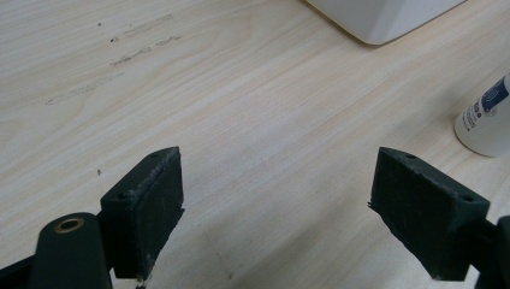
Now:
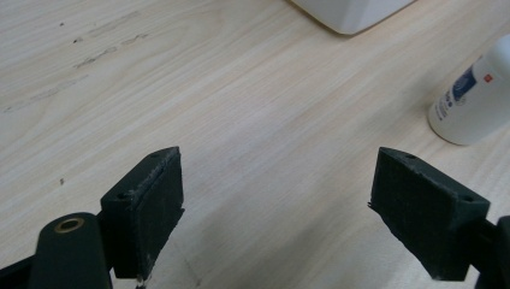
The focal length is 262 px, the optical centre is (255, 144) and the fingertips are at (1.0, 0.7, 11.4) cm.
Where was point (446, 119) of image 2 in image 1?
[474, 130]
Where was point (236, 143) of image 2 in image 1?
[267, 144]
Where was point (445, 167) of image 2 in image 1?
[471, 178]
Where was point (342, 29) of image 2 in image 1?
[369, 39]
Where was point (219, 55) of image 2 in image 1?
[249, 60]
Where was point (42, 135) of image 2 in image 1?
[81, 127]
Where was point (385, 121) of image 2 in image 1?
[411, 129]
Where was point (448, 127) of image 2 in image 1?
[475, 137]
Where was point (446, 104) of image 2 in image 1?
[475, 115]
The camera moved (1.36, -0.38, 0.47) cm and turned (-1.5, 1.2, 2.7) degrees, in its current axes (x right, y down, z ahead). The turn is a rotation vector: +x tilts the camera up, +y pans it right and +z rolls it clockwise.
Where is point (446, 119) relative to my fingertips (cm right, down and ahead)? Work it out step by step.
Match in image 1: (474, 130)
Lens distortion: small
With the camera's turn undone = (474, 130) rotated by (1.5, -1.2, -2.7) degrees = (464, 113)
Disparity in x = 464 - 446 = 18 px
Pixels from centre = 464 - 255 = 209 px
Depth = (focal length * move right - pixels from centre * move ahead) / disparity = (262 * 1.36 - 209 * 0.47) / 18 = (356.32 - 98.23) / 18 = 258.09 / 18 = 14.3 cm
Right of the camera ~ 10.6 cm
Down from the camera ~ -1.4 cm
Offset = (right, down, depth) - fingertips = (10.6, -1.4, 14.3) - (1.0, 0.7, 11.4) = (9.6, -2.1, 2.9) cm
Between the fingers? no
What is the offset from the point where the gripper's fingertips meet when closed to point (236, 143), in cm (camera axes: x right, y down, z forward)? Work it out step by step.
Match in image 1: (267, 144)
Lens distortion: small
With the camera's turn undone = (267, 144) rotated by (1.5, -1.2, -2.7) degrees = (261, 137)
Disparity in x = 261 - 236 = 25 px
Pixels from centre = 261 - 255 = 6 px
Depth = (focal length * move right - pixels from centre * move ahead) / disparity = (262 * 1.36 - 6 * 0.47) / 25 = (356.32 - 2.82) / 25 = 353.5 / 25 = 14.1 cm
Right of the camera = (x - centre x) * depth / focal length = (236 - 255) * 14.1 / 262 = -1.0 cm
Down from the camera = (y - centre y) * depth / focal length = (143 - 144) * 14.1 / 262 = -0.1 cm
Offset = (right, down, depth) - fingertips = (-1.0, -0.1, 14.1) - (1.0, 0.7, 11.4) = (-2.0, -0.8, 2.7) cm
Between the fingers? no
